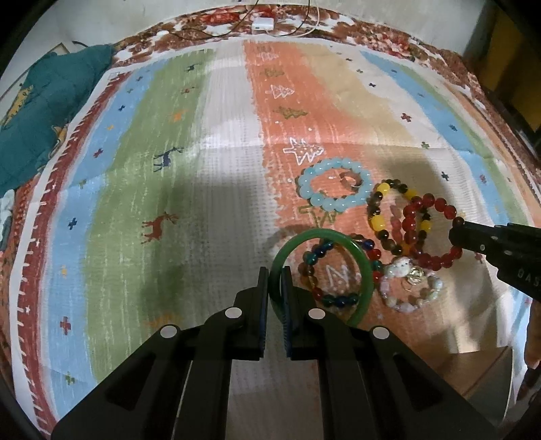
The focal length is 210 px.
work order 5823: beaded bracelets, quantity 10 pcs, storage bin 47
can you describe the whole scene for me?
a striped cloth with small animal and star-like prints is spread out flat, with a patterned fabric around its edges. several beaded loops in light blue, red, yellow and black, and white lie on the right side, along with a plain dark green ring near the black gripper. a teal cloth sits at the upper left, and part of a shiny metallic object shows at the lower right.
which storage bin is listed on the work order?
bin 47
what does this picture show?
a black gripper reaching over a striped cloth with a bunch of colorful beaded loops and a green ring on it.
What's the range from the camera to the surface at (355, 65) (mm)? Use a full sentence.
The surface at (355, 65) lies at roughly 339 mm from the camera.
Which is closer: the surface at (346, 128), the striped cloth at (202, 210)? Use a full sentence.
Between the striped cloth at (202, 210) and the surface at (346, 128), the nearer to the camera turns out to be the striped cloth at (202, 210).
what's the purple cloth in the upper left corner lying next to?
it's teal, not purple, and it's next to the striped cloth
